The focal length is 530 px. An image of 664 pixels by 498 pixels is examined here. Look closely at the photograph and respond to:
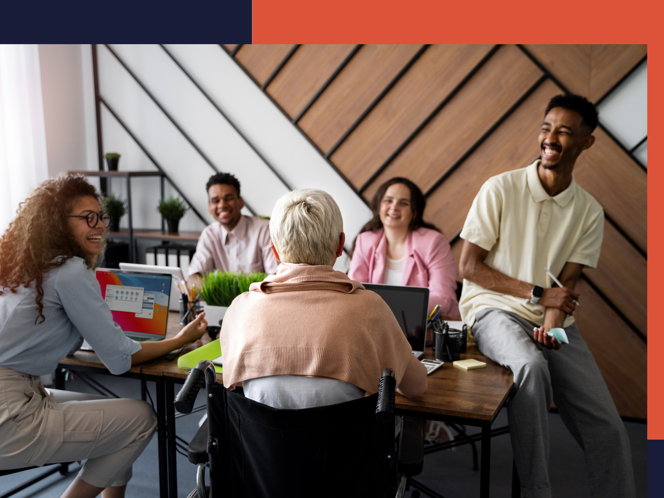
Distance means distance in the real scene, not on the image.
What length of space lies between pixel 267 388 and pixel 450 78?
8.58ft

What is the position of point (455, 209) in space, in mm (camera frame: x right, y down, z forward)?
(769, -244, 3334)

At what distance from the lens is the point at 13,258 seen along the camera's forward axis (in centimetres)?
170

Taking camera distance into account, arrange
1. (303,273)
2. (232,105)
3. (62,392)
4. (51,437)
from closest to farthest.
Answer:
(303,273)
(51,437)
(62,392)
(232,105)

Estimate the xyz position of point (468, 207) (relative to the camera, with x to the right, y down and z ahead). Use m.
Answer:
(0.84, -0.26, 3.31)

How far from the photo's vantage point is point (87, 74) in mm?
4155

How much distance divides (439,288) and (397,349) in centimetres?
145

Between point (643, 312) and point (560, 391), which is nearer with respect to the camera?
point (560, 391)

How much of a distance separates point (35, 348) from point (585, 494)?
7.58 feet

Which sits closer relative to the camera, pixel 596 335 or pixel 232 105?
pixel 596 335

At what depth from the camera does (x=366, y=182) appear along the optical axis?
11.6 ft

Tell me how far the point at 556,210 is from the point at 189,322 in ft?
5.33

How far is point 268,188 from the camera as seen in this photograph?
380cm

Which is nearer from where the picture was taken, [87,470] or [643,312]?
[87,470]

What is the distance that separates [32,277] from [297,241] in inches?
36.6

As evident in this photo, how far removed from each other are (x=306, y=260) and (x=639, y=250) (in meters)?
2.48

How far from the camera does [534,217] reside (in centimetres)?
223

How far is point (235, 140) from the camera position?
383cm

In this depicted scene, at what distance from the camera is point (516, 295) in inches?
86.8

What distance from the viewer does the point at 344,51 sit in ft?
11.4

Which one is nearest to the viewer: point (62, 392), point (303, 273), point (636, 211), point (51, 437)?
point (303, 273)

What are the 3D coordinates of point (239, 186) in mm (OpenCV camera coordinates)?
(-588, -394, 3378)

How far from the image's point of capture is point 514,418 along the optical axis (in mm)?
1705
